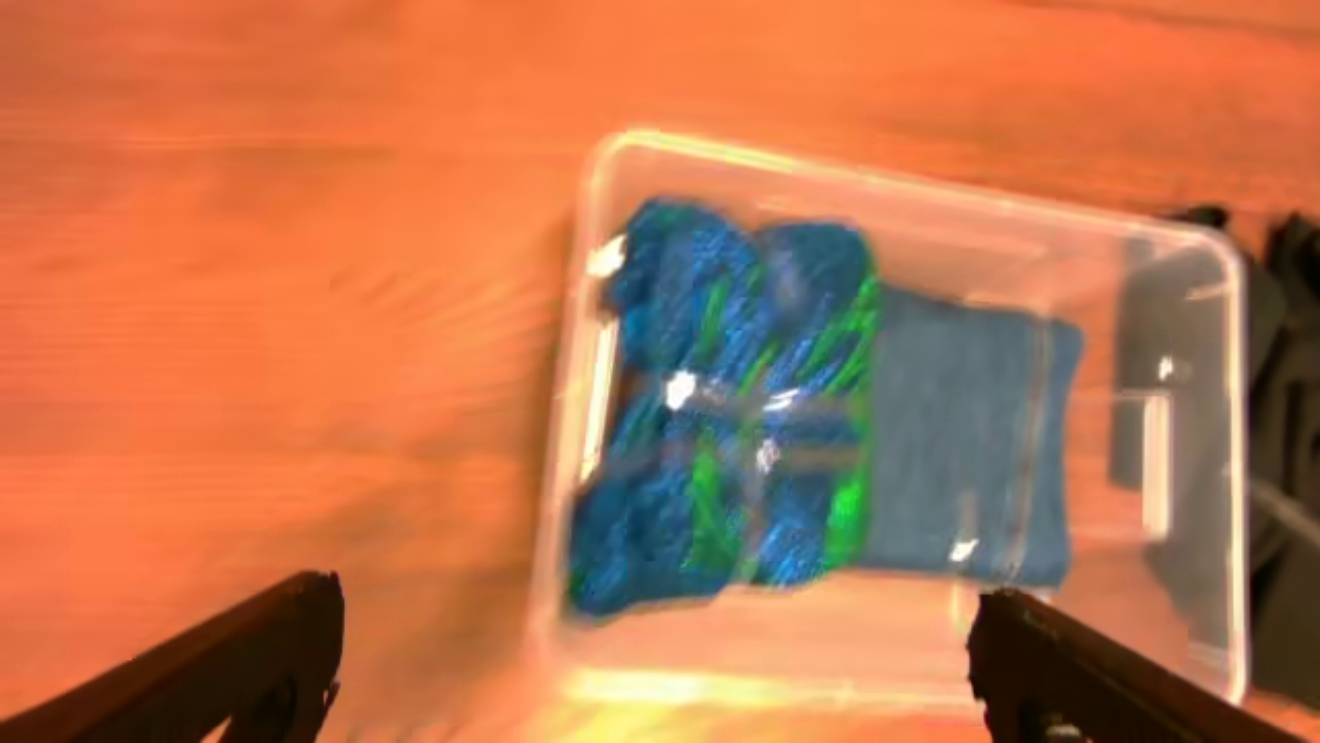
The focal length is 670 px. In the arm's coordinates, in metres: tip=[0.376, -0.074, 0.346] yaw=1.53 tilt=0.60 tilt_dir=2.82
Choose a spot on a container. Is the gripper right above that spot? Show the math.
Container: at (906, 190)
Spot straight below the gripper: (568, 496)
Gap right in the image ≈ 0.180 m
Gap up in the image ≈ 0.168 m
Image right, in the arm's axes = (cos(yaw), sin(yaw)) = (cos(1.53), sin(1.53)) = (0.041, 0.999)
Image up, in the arm's axes = (-sin(yaw), cos(yaw)) = (-0.999, 0.041)
Move = gap right × image right + gap up × image up = 0.180 × (0.041, 0.999) + 0.168 × (-0.999, 0.041) = (-0.160, 0.187) m
New position = tip + move = (0.376, -0.074) + (-0.160, 0.187) = (0.216, 0.113) m
Length of the move = √((-0.160)² + 0.187²) = 0.246 m
Lined up (within 0.02 m)? 0.246 ≥ 0.02, so no
